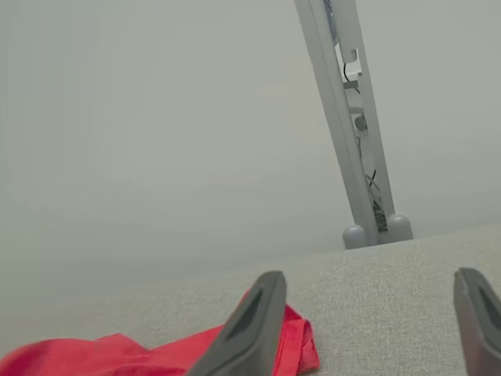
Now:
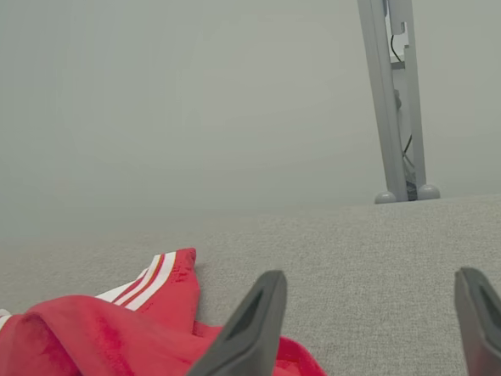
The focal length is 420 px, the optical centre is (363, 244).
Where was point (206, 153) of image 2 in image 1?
[157, 199]
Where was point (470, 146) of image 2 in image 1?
[437, 171]
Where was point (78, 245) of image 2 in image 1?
[6, 326]
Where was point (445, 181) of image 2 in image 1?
[415, 208]
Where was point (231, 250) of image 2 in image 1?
[170, 328]
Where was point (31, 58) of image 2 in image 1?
out of view
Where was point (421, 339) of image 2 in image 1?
out of view
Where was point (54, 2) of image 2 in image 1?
out of view
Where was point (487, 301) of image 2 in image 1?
on the gripper
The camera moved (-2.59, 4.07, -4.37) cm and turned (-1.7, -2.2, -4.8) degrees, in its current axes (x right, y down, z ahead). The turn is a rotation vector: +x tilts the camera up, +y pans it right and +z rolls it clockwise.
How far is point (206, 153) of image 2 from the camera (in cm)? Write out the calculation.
In image 1: (157, 199)
Lens distortion: small
Without the rotation = (157, 199) rotated by (1.7, 2.2, 4.8) degrees = (181, 171)
Shift in x = 181 − 206 = -25 px
Pixels from centre = 181 − 363 = -182 px
Depth = (focal length × move right − pixels from centre × move ahead) / shift = (420 × (-2.59) − (-182) × (-4.37)) / (-25) = (-1087.8 − 795.34) / (-25) = -1883.14 / (-25) = 75.3 cm
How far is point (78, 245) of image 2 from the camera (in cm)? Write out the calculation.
In image 1: (6, 326)
Lens distortion: too large to triangulate
Depth by eye ≈ 48.6 cm
